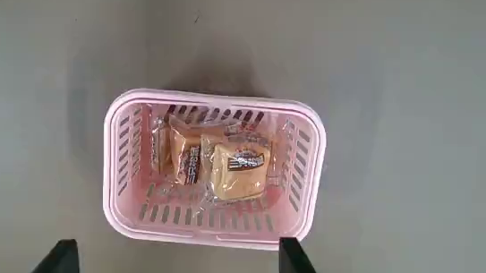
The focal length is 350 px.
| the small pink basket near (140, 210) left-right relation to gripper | Left. |
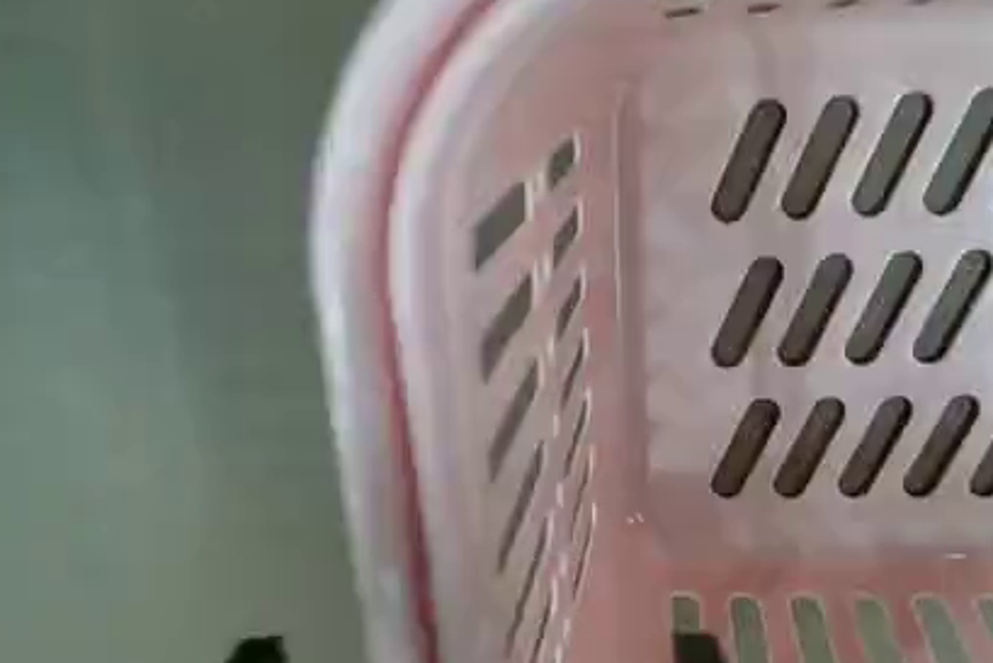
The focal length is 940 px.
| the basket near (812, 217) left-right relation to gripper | Right. |
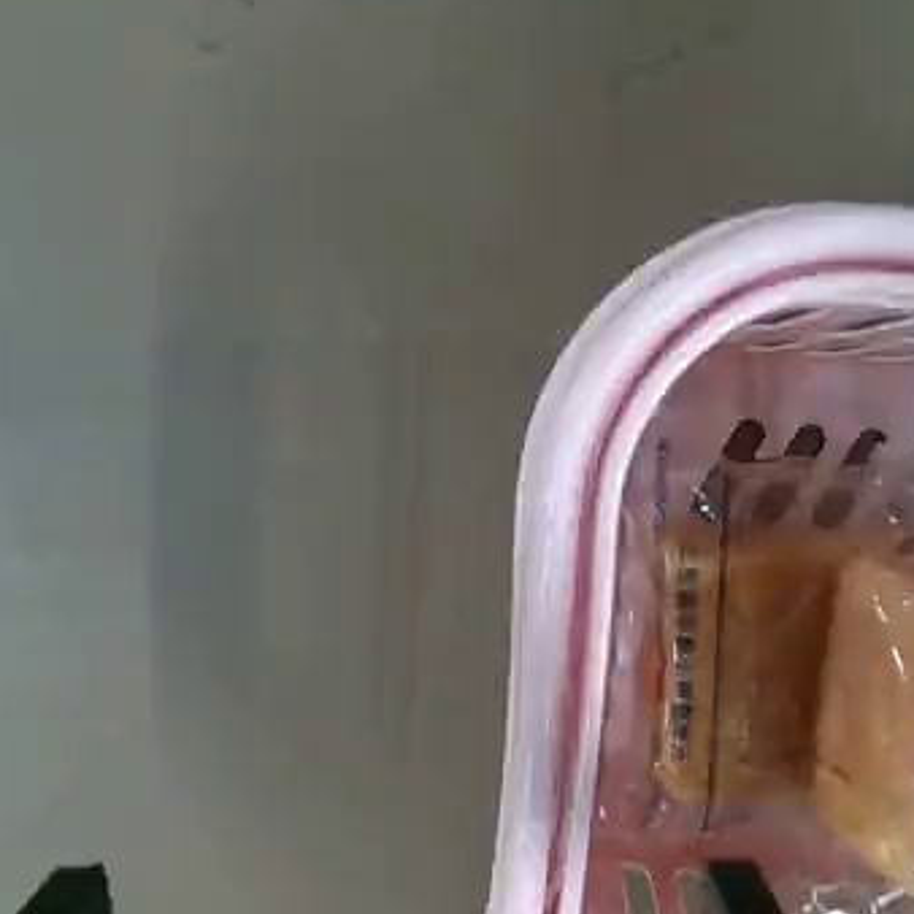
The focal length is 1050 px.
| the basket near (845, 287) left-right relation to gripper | Right. |
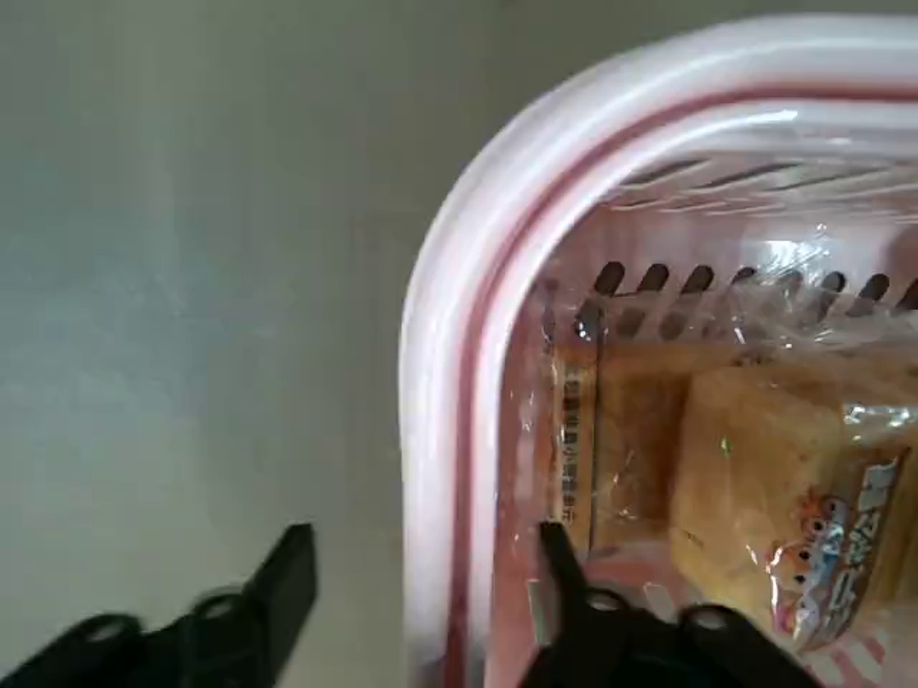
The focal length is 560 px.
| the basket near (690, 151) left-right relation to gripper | Right. |
